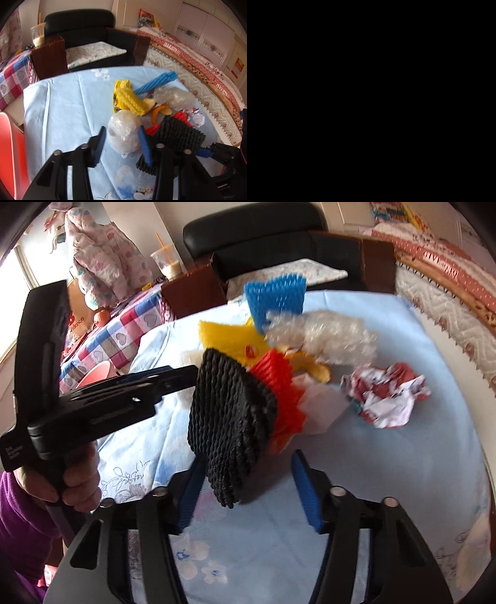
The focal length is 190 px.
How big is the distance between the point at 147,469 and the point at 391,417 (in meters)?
0.235

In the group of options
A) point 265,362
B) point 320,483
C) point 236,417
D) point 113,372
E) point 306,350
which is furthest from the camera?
point 113,372

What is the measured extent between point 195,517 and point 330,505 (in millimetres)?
122

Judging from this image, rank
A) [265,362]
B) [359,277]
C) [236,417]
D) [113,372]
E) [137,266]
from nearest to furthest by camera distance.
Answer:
1. [236,417]
2. [265,362]
3. [113,372]
4. [359,277]
5. [137,266]

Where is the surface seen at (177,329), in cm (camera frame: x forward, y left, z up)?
(33.3, 13.8, 14.8)

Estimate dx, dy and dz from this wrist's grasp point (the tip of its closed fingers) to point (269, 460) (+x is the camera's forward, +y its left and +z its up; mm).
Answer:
(26, -16, -9)

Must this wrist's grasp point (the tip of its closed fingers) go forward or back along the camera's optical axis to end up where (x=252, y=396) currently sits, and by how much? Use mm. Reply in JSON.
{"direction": "back", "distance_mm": 35}

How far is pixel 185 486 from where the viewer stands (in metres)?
0.082

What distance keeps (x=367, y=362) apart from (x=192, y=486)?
0.463 feet

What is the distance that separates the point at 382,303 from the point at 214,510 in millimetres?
352

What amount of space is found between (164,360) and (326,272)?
696 millimetres

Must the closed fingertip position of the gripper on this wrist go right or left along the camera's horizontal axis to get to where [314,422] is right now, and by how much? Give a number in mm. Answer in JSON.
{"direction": "right", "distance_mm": 48}

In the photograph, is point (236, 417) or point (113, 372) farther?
point (113, 372)

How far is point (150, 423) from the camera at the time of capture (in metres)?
0.224

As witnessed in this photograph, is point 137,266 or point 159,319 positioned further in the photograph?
point 137,266

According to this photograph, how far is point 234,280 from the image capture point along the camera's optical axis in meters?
0.723

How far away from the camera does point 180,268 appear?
50.8 centimetres

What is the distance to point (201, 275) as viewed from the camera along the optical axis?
479mm

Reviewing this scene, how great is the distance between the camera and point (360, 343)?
0.113 metres

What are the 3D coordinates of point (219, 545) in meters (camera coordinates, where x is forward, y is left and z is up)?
(0.122, 0.024, -0.113)

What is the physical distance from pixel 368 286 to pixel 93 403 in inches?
34.34

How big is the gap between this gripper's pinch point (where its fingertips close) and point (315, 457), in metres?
0.055

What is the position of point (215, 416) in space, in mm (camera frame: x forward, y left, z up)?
(123, 22, -7)

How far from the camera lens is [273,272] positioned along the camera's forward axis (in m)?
0.671

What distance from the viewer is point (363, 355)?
4.60 inches

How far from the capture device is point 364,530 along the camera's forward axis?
97mm

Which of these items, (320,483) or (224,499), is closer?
(320,483)
